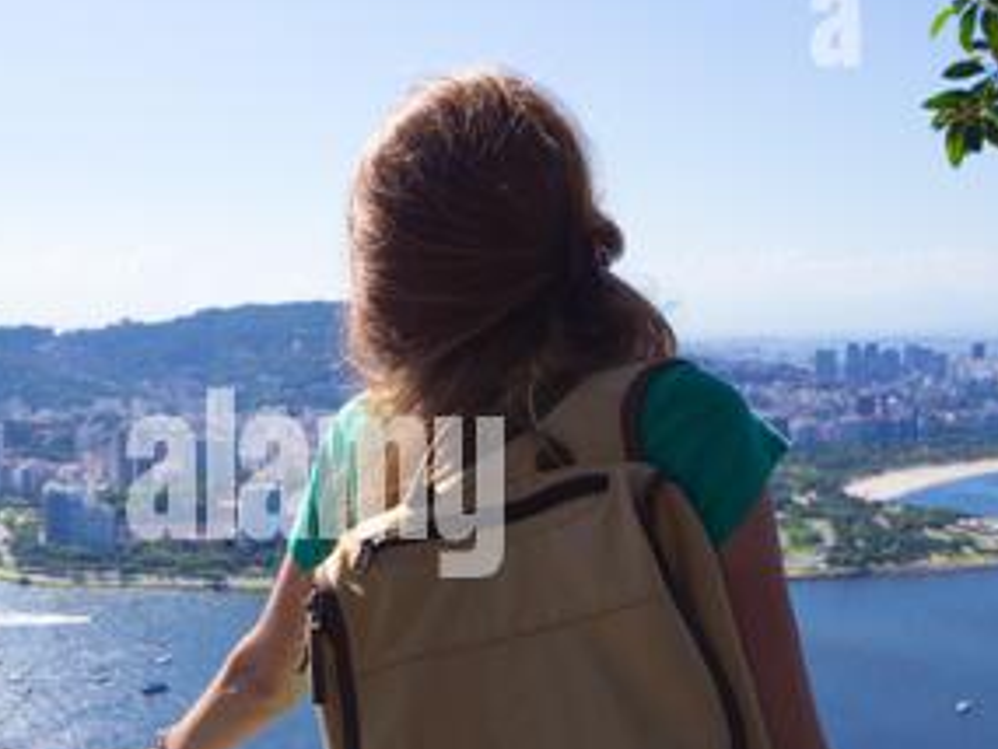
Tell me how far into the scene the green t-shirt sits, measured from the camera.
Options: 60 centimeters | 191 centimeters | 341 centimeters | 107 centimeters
191 centimeters

